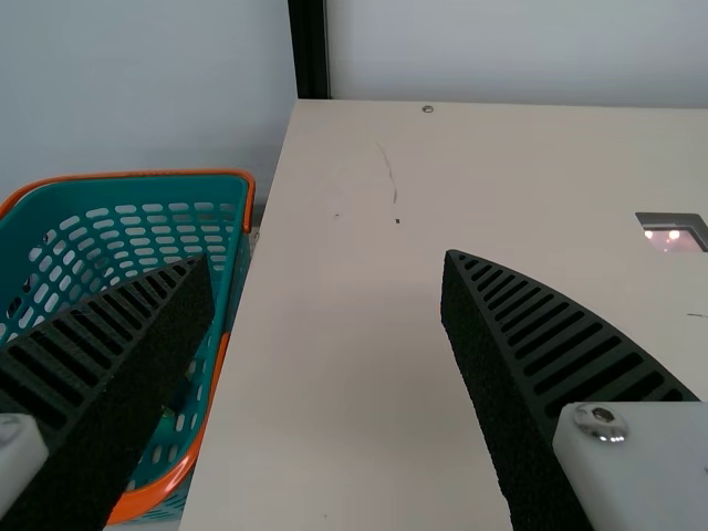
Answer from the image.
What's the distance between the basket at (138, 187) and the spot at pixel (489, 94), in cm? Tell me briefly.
That's roughly 48.2cm.
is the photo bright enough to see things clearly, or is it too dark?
bright enough, evenly lit
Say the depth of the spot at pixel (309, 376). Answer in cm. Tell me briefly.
Approximately 30.7cm.
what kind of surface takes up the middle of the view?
a plain off-white tabletop with a few marks
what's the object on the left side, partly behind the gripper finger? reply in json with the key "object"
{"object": "teal plastic basket with an orange rim"}
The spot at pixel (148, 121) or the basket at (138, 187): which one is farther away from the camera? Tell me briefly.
The spot at pixel (148, 121) sits farther back.
